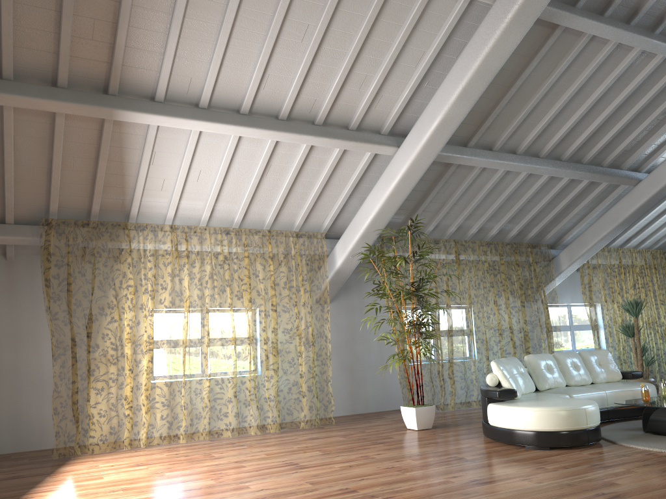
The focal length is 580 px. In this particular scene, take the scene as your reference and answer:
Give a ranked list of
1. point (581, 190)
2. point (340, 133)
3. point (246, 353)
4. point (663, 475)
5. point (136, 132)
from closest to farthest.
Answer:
point (663, 475)
point (136, 132)
point (340, 133)
point (581, 190)
point (246, 353)

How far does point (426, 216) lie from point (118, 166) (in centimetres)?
437

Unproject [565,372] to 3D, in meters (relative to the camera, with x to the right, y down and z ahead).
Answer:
(2.80, 1.48, 6.93)

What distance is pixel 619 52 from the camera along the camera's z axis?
671 cm

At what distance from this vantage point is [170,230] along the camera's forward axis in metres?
13.9

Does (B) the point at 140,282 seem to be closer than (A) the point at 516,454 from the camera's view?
No

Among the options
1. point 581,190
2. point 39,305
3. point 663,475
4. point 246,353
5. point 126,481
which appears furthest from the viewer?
point 246,353

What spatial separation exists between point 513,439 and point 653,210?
21.6ft

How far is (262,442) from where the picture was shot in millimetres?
6429

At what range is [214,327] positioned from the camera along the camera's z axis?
13269mm

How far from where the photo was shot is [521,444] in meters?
5.27

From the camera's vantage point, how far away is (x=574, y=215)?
31.1 ft

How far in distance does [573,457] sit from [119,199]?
533cm

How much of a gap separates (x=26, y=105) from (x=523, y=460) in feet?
17.0

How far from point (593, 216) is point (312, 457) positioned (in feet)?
22.1

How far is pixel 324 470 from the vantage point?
4759 mm

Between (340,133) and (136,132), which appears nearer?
(136,132)

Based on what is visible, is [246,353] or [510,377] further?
[246,353]

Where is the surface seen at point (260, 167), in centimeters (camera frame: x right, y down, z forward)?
(-84, -95, 668)

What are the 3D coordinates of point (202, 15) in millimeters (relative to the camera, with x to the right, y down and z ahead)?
(-1138, -2040, 5031)

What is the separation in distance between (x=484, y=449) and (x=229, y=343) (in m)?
8.49

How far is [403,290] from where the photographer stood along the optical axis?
22.4 feet

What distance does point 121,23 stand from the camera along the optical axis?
4830 mm
